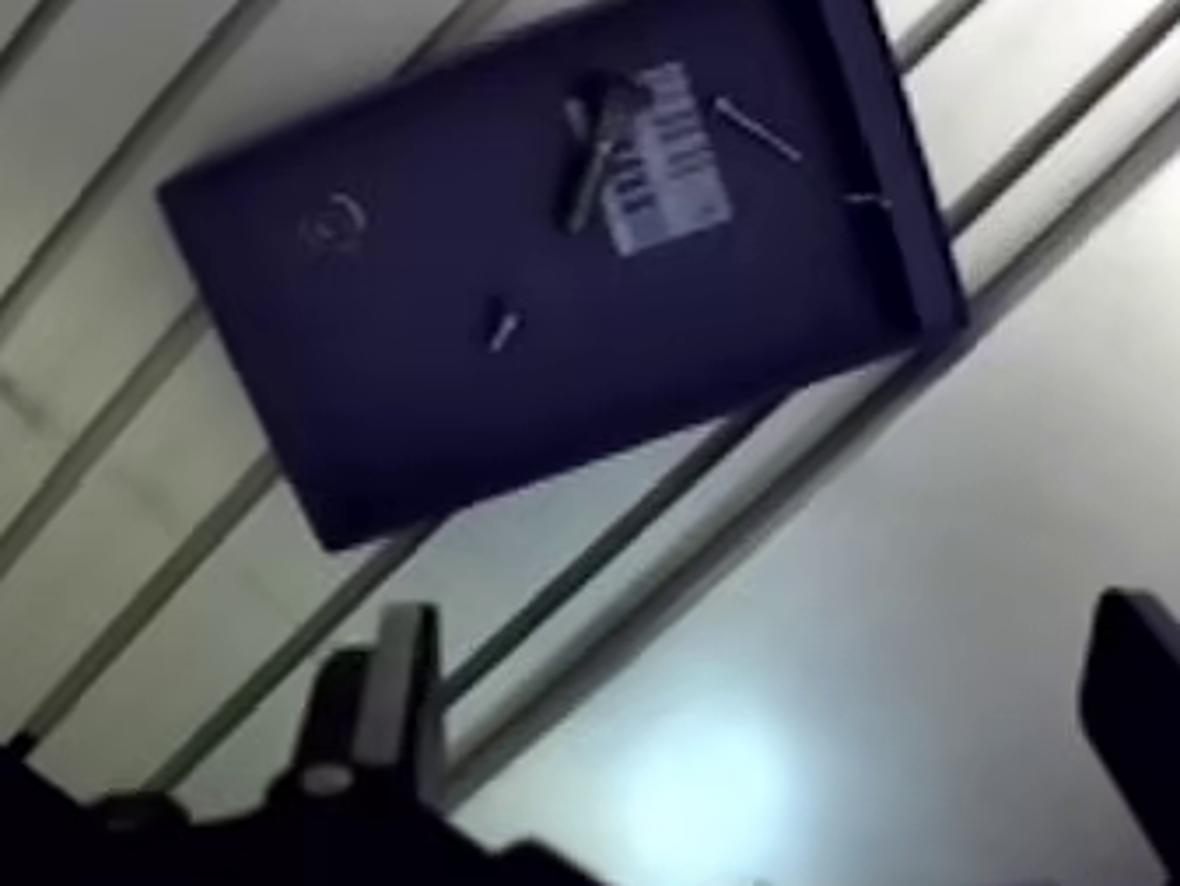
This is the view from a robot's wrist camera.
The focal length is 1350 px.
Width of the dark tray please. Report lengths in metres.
0.127 metres
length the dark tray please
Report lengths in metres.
0.208 metres
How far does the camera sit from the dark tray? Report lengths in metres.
0.398 metres
